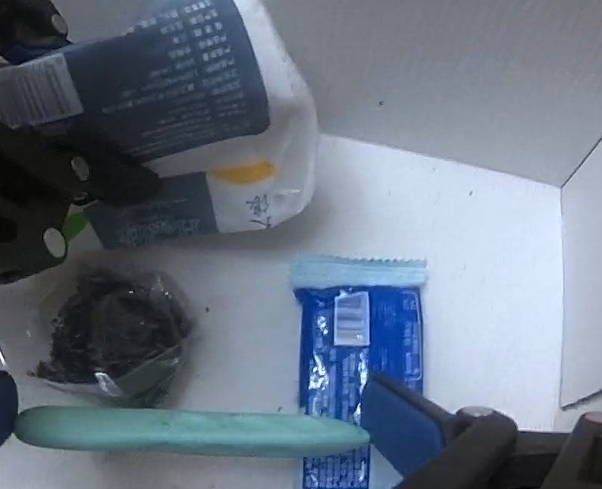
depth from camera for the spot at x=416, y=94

21.3cm

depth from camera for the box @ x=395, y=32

18.8cm

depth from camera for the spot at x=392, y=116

22.7cm

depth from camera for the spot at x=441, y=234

22.9cm

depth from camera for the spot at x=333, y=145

24.1cm

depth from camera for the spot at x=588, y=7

15.7cm

